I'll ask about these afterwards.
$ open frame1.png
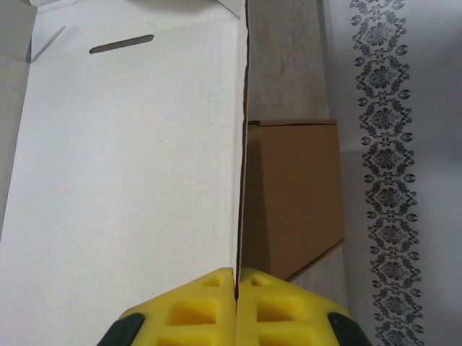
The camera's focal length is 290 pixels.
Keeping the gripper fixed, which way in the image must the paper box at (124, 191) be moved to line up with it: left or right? right
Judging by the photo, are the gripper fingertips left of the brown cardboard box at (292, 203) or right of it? left
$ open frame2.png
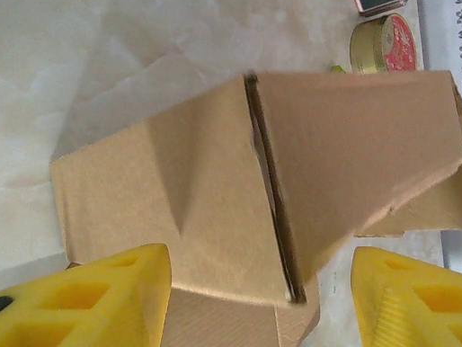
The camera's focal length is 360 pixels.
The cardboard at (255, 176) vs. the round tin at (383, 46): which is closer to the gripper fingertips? the cardboard
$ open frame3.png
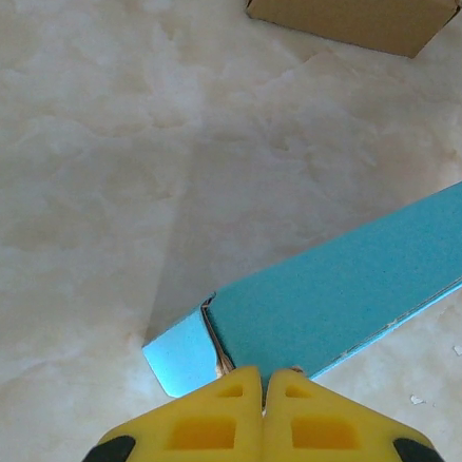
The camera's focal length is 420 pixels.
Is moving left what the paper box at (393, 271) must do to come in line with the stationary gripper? yep
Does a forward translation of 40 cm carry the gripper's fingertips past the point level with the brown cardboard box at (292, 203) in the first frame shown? yep
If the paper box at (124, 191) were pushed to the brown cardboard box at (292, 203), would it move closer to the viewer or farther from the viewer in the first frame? farther
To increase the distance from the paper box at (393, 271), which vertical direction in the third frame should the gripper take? down
